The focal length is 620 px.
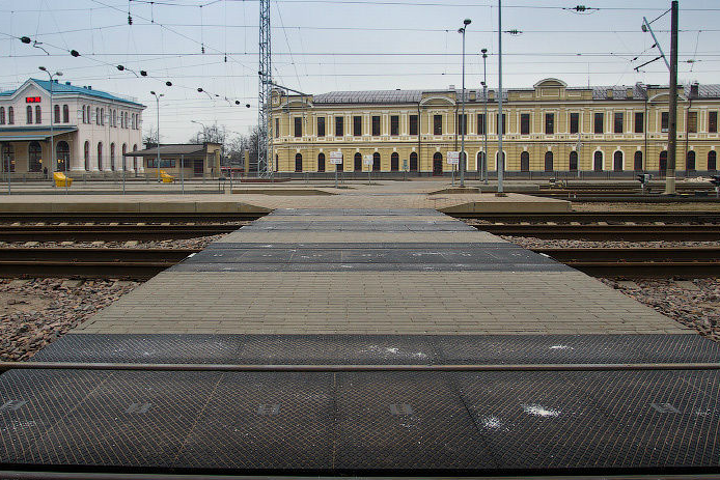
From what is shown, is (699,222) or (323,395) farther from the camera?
(699,222)

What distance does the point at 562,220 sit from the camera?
736 inches

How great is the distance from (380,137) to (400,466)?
70451mm

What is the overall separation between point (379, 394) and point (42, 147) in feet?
238

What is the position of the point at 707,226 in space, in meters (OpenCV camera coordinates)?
(8.87, -0.36, 16.61)

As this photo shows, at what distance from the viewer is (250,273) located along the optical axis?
8996 mm

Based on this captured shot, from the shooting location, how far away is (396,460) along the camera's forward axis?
3.40m

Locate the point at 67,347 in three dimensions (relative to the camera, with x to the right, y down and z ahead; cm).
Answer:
(-255, 94, 532)

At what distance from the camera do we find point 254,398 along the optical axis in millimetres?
4206

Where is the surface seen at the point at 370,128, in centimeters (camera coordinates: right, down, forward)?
(122, -1304, 7256)

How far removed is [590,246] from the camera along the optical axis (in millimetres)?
14213

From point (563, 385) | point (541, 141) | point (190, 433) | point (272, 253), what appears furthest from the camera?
point (541, 141)

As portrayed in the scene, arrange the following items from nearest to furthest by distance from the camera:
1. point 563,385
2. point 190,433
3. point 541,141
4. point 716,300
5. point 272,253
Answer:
point 190,433 → point 563,385 → point 716,300 → point 272,253 → point 541,141

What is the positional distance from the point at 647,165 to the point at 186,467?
244 feet

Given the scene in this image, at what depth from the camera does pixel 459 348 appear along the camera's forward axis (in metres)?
5.44

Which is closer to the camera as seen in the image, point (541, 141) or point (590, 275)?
point (590, 275)

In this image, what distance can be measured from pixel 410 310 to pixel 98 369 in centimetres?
332

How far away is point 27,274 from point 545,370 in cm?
893

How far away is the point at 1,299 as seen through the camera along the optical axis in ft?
28.6

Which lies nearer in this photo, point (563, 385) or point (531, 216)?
point (563, 385)

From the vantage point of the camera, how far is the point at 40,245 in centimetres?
1419

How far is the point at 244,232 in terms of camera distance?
14.1 meters

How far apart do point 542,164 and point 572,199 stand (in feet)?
145
